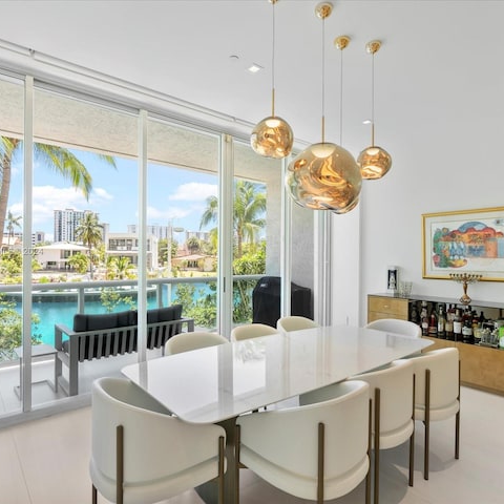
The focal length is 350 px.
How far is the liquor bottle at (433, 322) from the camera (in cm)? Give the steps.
Opposite edges: (432, 307), (432, 336)
True size ≈ 33.7 cm
Apparent size = 336 - 307 = 29 px
Depth = focal length * true size / apparent size = 350 * 33.7 / 29 = 406.7 cm
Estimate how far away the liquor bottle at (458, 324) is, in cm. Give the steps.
Opposite edges: (457, 308), (457, 341)
True size ≈ 36.5 cm
Apparent size = 341 - 308 = 33 px
Depth = focal length * true size / apparent size = 350 * 36.5 / 33 = 387.1 cm
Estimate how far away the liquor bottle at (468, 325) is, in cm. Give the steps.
Opposite edges: (468, 306), (469, 343)
True size ≈ 39.7 cm
Apparent size = sqrt((469 - 468)^2 + (343 - 306)^2) = 37 px
Depth = focal length * true size / apparent size = 350 * 39.7 / 37 = 375.5 cm
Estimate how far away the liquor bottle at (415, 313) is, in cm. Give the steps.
Opposite edges: (416, 300), (416, 324)
True size ≈ 28.4 cm
Apparent size = 324 - 300 = 24 px
Depth = focal length * true size / apparent size = 350 * 28.4 / 24 = 414.2 cm
